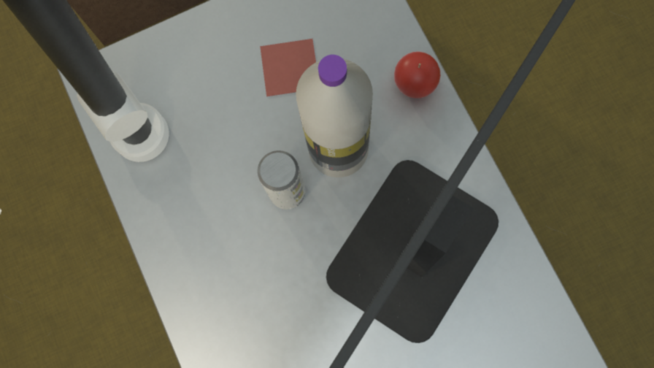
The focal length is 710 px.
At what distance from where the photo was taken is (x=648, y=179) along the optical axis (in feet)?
5.336

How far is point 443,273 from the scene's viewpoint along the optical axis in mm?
989

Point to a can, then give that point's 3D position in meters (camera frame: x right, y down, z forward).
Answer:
[282, 179], at (-0.056, -0.006, 0.899)

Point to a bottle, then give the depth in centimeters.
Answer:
[336, 115], 78.9 centimeters

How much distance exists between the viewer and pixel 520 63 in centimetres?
169.8

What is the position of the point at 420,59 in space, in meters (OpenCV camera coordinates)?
(0.132, -0.175, 1.006)

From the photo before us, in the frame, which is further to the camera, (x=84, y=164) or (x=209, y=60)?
(x=84, y=164)

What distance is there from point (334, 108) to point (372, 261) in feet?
0.959

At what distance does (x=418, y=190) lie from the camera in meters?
1.016

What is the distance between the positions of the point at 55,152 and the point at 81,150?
0.206 feet

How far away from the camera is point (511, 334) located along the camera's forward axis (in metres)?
0.978

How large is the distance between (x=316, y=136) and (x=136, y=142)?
0.998ft

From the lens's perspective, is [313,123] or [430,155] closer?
[313,123]

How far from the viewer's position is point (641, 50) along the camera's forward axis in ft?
5.559

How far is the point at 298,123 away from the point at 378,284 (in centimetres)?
26.3

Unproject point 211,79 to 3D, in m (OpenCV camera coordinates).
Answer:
(-0.174, -0.156, 1.075)

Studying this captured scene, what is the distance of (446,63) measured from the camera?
1.705 meters

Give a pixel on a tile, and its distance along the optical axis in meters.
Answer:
[286,65], 1.073 meters

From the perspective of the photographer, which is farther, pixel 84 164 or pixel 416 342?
pixel 84 164

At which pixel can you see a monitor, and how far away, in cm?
(399, 222), 100.7 cm

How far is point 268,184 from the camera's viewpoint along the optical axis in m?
0.898
